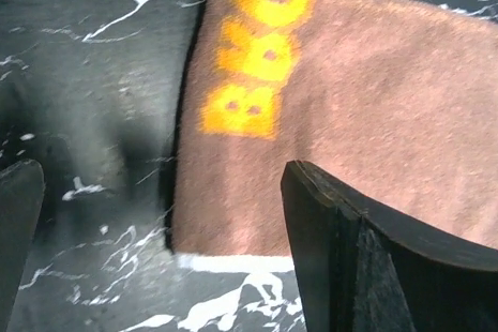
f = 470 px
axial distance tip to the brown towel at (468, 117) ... 0.062 meters.
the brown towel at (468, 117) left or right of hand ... Right.
